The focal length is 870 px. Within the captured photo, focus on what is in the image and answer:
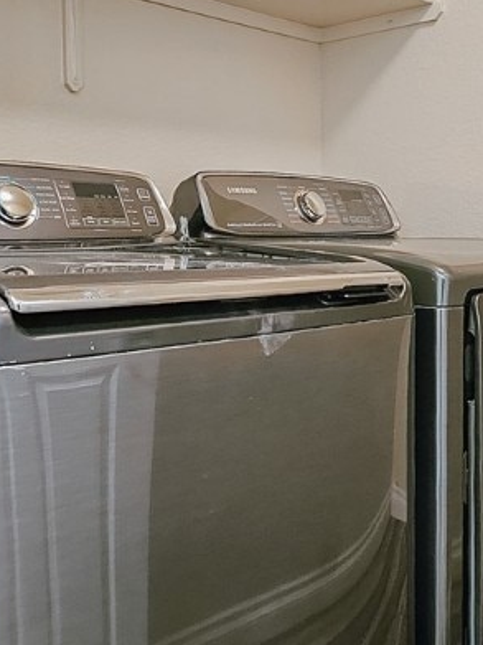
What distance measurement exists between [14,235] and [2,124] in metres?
0.40

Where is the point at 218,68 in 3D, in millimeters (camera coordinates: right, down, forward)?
(-54, -600, 2049)

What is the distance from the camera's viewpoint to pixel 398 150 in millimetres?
2150

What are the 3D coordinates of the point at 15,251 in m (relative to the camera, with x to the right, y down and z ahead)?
(-0.32, -0.10, 1.27)

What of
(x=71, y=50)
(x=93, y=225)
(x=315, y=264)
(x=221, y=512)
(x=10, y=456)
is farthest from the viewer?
(x=71, y=50)

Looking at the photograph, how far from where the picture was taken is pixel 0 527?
2.65ft

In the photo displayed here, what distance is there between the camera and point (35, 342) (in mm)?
821

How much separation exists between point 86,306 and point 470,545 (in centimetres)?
80

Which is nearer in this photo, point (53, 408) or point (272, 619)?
point (53, 408)

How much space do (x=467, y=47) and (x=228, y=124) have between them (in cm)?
59

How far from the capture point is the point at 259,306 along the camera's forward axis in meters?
1.03

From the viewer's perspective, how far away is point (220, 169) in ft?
6.78

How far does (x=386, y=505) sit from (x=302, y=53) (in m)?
1.43

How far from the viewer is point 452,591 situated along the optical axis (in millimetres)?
1318

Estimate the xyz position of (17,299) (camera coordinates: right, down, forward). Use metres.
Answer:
(-0.20, -0.02, 0.80)

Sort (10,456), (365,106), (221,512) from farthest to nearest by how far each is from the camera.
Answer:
(365,106)
(221,512)
(10,456)

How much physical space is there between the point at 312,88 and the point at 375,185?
38cm

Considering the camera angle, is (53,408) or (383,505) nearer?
(53,408)

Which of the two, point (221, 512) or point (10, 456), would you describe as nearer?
point (10, 456)

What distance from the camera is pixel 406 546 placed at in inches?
50.1

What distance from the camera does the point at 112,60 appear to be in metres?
1.83

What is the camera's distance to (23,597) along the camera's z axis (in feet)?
2.71

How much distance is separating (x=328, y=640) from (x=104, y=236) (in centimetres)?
74
